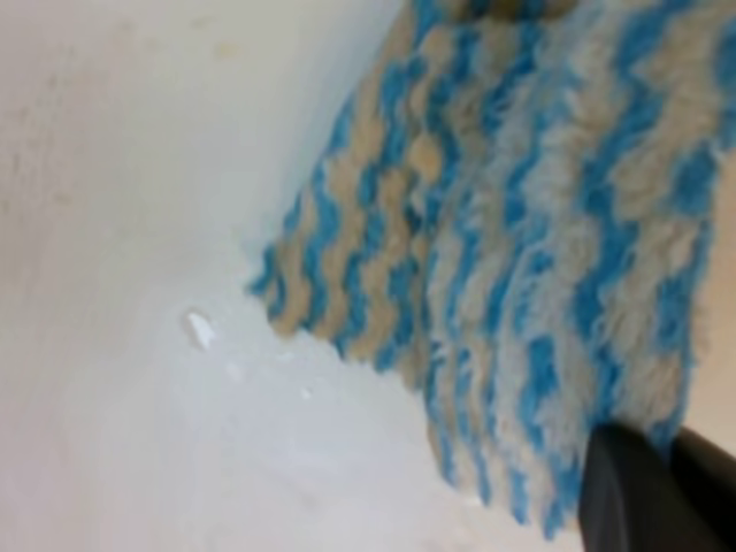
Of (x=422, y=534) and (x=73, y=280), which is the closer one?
(x=422, y=534)

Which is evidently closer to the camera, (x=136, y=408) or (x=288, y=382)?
(x=288, y=382)

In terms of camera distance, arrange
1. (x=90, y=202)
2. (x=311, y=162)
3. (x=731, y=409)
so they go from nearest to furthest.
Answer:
1. (x=731, y=409)
2. (x=311, y=162)
3. (x=90, y=202)

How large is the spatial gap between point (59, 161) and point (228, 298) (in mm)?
79

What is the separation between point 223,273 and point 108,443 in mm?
87

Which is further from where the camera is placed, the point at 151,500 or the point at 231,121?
the point at 151,500

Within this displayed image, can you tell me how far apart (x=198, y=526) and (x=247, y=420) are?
1.91 inches

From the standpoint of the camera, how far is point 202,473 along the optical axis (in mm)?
231

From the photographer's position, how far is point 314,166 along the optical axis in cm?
18.3

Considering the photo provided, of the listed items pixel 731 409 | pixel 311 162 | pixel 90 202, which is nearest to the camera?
pixel 731 409

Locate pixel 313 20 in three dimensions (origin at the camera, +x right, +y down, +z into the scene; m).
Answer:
(-0.011, -0.070, 0.179)

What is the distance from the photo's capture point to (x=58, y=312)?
25.0cm

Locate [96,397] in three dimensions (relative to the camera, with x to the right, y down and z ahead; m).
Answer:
(-0.092, 0.036, 0.249)

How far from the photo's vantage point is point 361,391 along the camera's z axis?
0.194 m

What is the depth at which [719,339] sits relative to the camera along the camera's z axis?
0.492 ft

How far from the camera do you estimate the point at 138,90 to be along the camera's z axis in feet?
0.694

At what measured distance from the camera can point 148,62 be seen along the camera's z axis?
207mm

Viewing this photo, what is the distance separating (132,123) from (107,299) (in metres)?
0.060

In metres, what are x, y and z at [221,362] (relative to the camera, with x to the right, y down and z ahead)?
(-0.042, 0.021, 0.217)

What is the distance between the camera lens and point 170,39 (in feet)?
0.662

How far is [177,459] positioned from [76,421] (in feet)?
0.157

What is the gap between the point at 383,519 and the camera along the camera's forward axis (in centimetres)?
19.9

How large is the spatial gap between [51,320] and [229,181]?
0.097 meters
